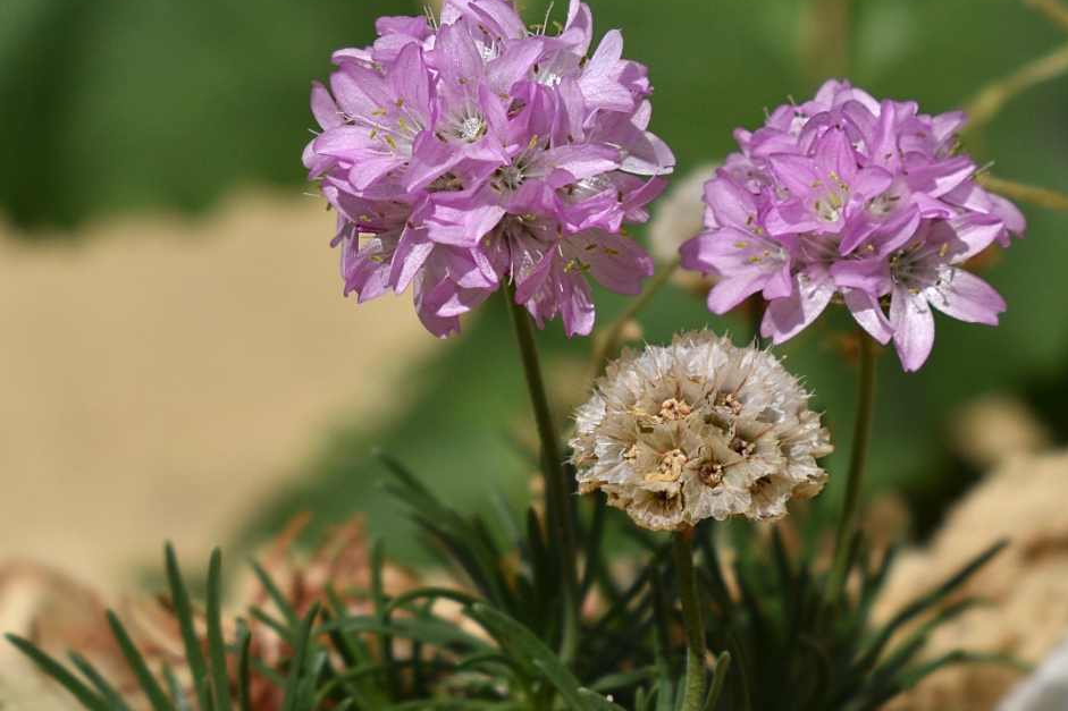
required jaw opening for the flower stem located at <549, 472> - 0.1 cm
